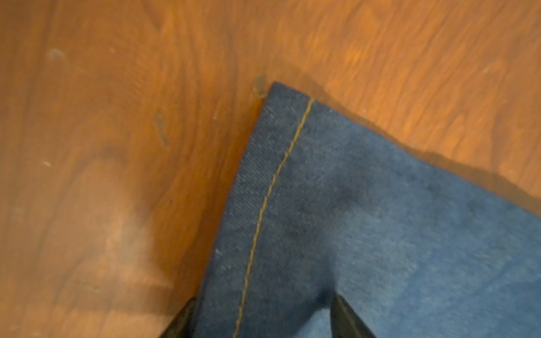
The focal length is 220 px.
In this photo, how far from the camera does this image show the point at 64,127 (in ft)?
0.21

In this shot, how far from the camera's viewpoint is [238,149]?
7.8cm

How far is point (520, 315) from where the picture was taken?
0.11 m

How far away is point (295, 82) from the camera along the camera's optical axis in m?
0.08

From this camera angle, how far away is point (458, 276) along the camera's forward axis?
10.2 centimetres

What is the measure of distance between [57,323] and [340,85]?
5.40 inches

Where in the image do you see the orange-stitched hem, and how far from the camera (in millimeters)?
(274, 181), 77 millimeters

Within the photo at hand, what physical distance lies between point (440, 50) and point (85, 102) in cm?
12.7

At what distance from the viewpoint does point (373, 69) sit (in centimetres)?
8.4

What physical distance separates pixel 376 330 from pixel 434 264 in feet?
0.13

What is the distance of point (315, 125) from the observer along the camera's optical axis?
0.08m

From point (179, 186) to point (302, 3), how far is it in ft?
0.23

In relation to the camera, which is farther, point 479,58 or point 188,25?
point 479,58

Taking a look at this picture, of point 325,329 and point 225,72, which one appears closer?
point 225,72

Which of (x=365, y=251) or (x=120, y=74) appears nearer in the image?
(x=120, y=74)

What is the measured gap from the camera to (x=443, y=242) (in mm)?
97

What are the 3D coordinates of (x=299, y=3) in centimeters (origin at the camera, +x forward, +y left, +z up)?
(7.3, -0.9, 5.0)

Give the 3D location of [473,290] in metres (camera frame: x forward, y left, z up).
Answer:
(0.105, -0.100, -0.056)
